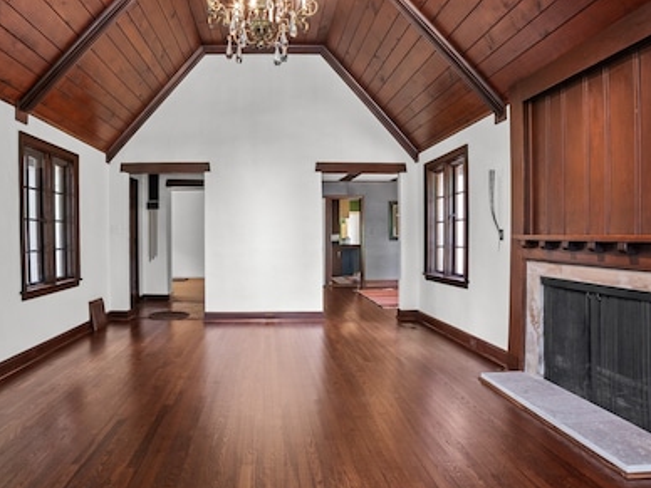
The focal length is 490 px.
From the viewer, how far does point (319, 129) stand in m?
6.72

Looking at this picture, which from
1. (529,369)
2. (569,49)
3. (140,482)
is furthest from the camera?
(529,369)

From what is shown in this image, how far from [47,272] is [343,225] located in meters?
8.66

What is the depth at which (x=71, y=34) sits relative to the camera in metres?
3.94

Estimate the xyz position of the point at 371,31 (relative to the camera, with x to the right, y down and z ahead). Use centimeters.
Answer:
(48, -231, 522)

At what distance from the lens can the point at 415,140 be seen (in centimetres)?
666

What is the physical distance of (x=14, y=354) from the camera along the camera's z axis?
4113 millimetres

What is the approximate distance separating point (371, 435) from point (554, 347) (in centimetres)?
174

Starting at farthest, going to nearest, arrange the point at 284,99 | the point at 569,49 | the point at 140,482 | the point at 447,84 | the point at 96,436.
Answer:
the point at 284,99 > the point at 447,84 > the point at 569,49 > the point at 96,436 > the point at 140,482

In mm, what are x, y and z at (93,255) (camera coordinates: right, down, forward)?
(-3003, 147, 6075)

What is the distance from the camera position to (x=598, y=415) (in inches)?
127

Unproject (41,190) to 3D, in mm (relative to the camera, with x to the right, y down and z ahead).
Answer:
(-2948, -557, 4804)

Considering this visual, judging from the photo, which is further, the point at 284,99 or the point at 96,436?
the point at 284,99

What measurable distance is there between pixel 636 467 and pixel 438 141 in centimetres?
431

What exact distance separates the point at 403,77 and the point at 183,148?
3087 millimetres

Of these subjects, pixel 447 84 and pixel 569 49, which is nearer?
pixel 569 49

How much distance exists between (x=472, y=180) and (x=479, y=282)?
42.4 inches

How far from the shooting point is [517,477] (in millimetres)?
2535

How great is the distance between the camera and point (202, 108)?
6542mm

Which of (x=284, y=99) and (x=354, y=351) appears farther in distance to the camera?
(x=284, y=99)

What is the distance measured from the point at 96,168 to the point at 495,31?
495 centimetres

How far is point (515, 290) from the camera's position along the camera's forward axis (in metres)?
4.31

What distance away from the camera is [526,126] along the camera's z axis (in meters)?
4.14
